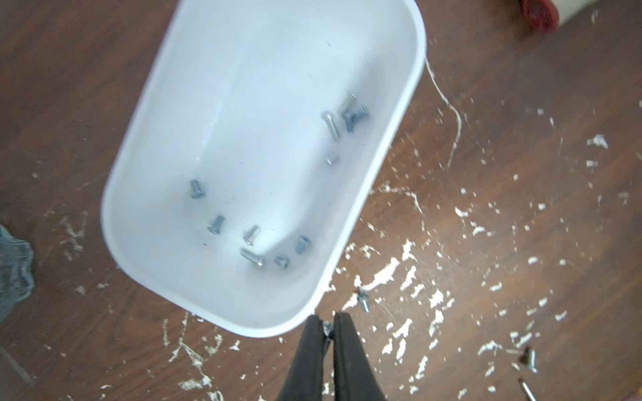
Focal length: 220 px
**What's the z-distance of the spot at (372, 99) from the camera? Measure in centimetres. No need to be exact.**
20

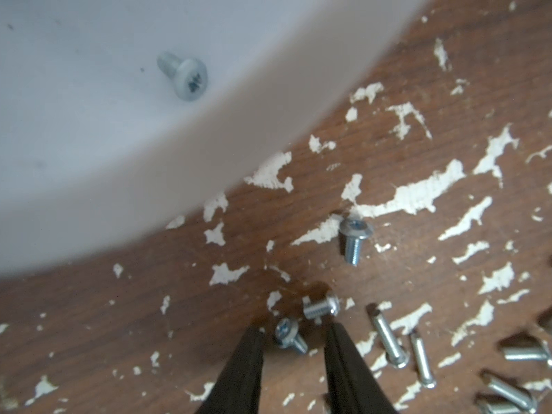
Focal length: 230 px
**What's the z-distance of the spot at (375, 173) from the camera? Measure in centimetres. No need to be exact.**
8

